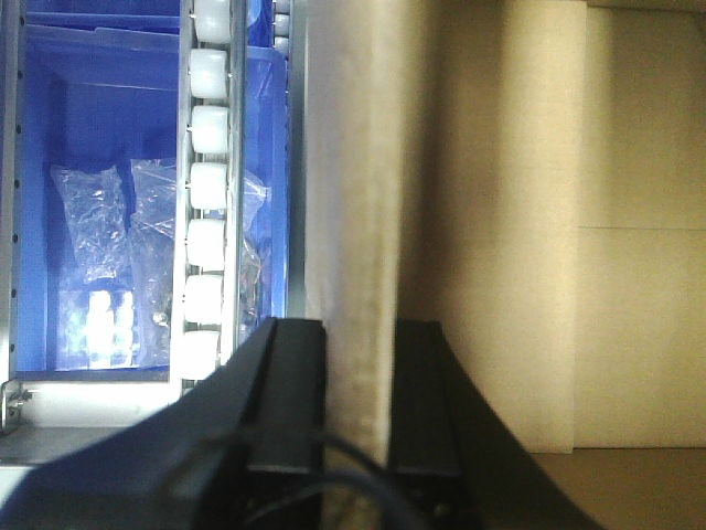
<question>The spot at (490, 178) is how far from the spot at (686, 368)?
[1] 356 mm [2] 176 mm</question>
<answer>[2] 176 mm</answer>
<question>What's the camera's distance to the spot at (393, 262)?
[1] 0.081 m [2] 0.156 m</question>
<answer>[1] 0.081 m</answer>
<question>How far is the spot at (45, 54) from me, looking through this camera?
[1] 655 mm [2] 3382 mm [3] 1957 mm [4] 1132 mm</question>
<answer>[1] 655 mm</answer>
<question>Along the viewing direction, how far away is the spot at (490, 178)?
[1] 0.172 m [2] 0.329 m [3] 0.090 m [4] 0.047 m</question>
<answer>[2] 0.329 m</answer>
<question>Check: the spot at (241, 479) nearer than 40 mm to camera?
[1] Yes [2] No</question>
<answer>[2] No</answer>
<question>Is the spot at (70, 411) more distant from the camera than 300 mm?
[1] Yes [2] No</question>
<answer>[1] Yes</answer>
